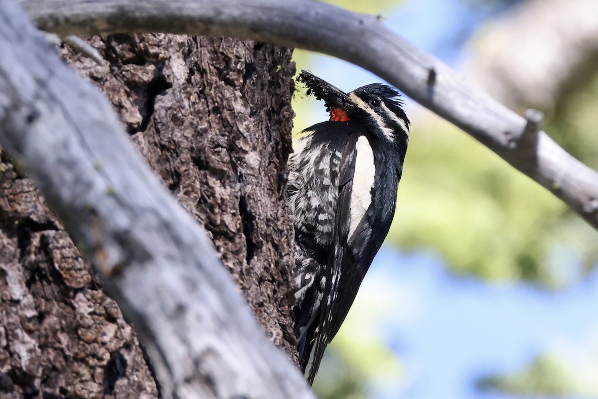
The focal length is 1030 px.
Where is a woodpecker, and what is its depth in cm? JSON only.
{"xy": [342, 202], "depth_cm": 55.4}
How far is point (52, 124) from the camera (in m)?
0.301
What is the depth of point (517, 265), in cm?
78.2
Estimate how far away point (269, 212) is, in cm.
44.4
